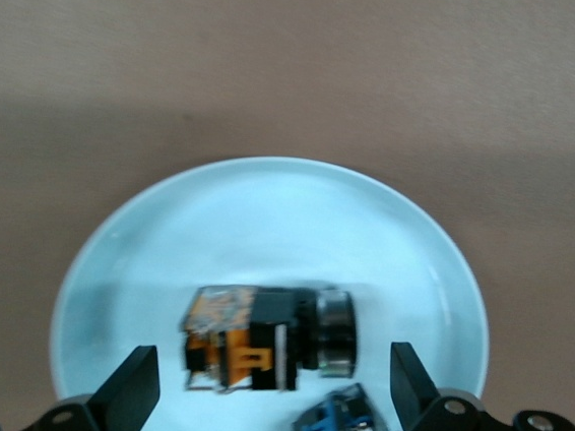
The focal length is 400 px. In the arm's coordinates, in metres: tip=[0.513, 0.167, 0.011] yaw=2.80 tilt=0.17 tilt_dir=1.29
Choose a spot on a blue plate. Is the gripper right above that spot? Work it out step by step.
Blue plate: at (278, 208)
Going straight down, the gripper lands at: (277, 351)
Offset right in the image ≈ 0.002 m
Offset up in the image ≈ 0.056 m
Image right, in the arm's axes = (cos(yaw), sin(yaw)) = (cos(2.80), sin(2.80)) = (-0.942, 0.335)
Image up, in the arm's axes = (-sin(yaw), cos(yaw)) = (-0.335, -0.942)
Move = offset right * image right + offset up * image up = 0.002 * (-0.942, 0.335) + 0.056 * (-0.335, -0.942) = (-0.021, -0.052) m
Target = tip + move = (0.513, 0.167) + (-0.021, -0.052) = (0.492, 0.115) m
Distance to move = sqrt((-0.021)^2 + (-0.052)^2) = 0.056 m
Lined up (within 0.02 m)? 0.056 >= 0.02, so no
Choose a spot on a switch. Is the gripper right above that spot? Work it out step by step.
Switch: at (262, 337)
Going straight down, the gripper lands at: (277, 351)
Offset right in the image ≈ -0.004 m
Offset up in the image ≈ 0.017 m
Image right, in the arm's axes = (cos(yaw), sin(yaw)) = (cos(2.80), sin(2.80)) = (-0.942, 0.335)
Image up, in the arm's axes = (-sin(yaw), cos(yaw)) = (-0.335, -0.942)
Move = offset right * image right + offset up * image up = -0.004 * (-0.942, 0.335) + 0.017 * (-0.335, -0.942) = (-0.002, -0.017) m
Target = tip + move = (0.513, 0.167) + (-0.002, -0.017) = (0.511, 0.150) m
Distance to move = sqrt((-0.002)^2 + (-0.017)^2) = 0.017 m
Lined up (within 0.02 m)? 0.017 < 0.02, so yes
